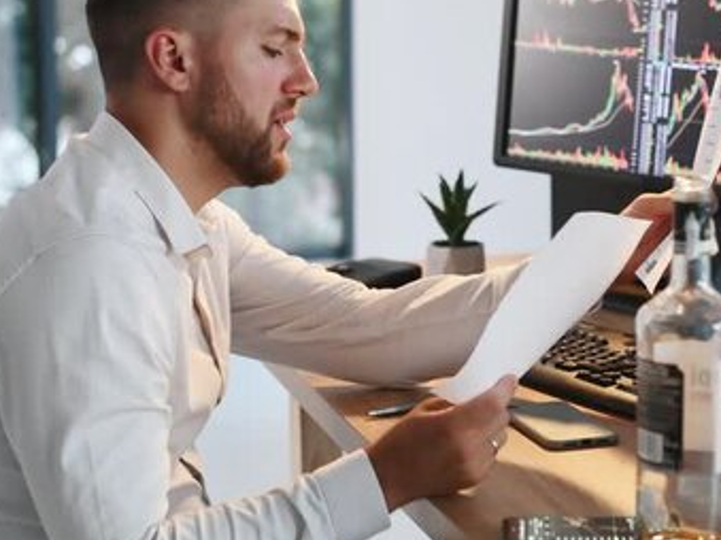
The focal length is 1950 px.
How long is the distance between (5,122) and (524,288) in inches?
172

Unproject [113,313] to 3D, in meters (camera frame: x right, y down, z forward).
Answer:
(-0.21, 0.04, 1.69)

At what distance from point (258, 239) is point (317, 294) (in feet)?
0.34

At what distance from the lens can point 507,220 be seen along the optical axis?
6.24 meters

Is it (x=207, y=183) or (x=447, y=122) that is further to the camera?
(x=447, y=122)

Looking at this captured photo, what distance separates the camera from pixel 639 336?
163 centimetres

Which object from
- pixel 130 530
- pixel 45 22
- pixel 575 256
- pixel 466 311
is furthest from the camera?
pixel 45 22

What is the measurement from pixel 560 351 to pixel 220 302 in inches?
17.7

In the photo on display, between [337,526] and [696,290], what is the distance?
0.38 m

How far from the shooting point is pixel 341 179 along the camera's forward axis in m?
6.49

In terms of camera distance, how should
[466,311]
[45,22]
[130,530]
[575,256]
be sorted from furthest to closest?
[45,22]
[466,311]
[575,256]
[130,530]

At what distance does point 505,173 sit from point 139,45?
4402mm

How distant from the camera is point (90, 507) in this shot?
5.39ft

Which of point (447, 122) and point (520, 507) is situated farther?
point (447, 122)

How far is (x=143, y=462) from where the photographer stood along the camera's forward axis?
65.2 inches

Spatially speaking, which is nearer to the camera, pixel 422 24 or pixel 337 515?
pixel 337 515

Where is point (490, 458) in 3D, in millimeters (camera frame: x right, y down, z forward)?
(120, 174, 1806)

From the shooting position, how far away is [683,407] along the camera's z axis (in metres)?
1.57

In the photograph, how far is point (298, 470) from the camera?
2.94m

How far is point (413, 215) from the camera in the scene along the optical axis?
6.27 m

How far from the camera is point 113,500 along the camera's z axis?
1.64 meters

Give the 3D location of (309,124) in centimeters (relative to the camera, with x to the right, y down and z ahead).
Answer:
(-17, -48, 642)

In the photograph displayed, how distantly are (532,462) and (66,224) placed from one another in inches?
20.9
